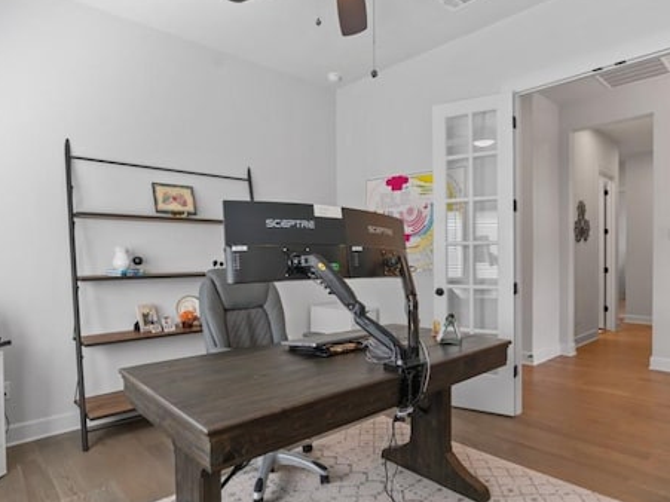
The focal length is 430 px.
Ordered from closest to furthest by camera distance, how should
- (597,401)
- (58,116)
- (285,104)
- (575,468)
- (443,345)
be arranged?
1. (443,345)
2. (575,468)
3. (58,116)
4. (597,401)
5. (285,104)

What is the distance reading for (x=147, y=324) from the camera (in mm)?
3163

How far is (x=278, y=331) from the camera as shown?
7.86 feet

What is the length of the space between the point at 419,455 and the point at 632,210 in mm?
6885

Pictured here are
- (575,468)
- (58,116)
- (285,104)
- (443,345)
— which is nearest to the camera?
(443,345)

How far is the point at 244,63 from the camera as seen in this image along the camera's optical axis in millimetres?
3903

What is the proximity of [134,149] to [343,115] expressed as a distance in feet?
7.30

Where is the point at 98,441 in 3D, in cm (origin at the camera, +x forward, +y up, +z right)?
(275, -124, -154)

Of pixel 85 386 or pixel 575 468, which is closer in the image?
pixel 575 468

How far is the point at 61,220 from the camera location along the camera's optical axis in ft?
9.49

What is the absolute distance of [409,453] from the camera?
2.32 meters

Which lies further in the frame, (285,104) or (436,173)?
(285,104)

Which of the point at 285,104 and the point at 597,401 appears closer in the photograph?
the point at 597,401

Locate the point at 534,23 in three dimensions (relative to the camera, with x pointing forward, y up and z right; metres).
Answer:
(3.18, 1.64, 1.42)

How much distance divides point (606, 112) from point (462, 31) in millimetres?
2408

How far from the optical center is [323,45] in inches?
146

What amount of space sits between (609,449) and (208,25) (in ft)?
13.0

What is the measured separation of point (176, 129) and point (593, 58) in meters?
3.03

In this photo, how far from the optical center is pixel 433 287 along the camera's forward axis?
12.8 feet

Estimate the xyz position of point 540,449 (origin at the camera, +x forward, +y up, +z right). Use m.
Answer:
(2.61, -1.19, 1.23)

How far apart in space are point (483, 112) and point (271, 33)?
1774 millimetres

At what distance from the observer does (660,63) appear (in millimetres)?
3952

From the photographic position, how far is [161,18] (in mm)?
3197
